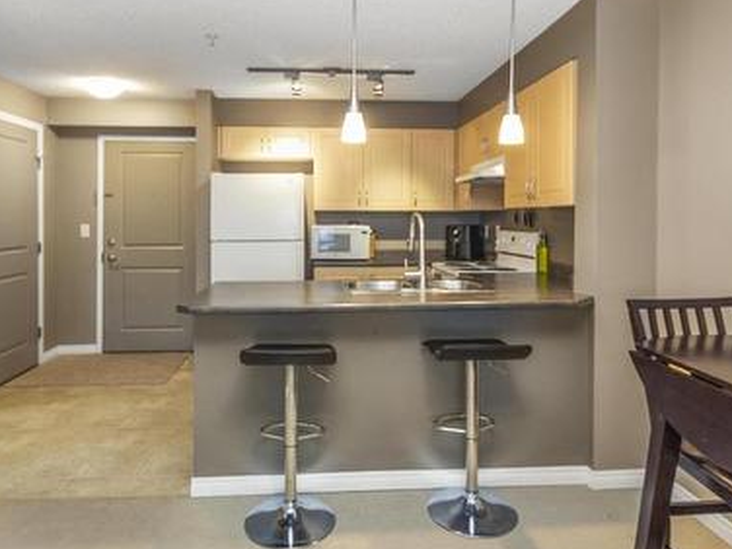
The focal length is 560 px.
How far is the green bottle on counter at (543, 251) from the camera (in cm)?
353.5
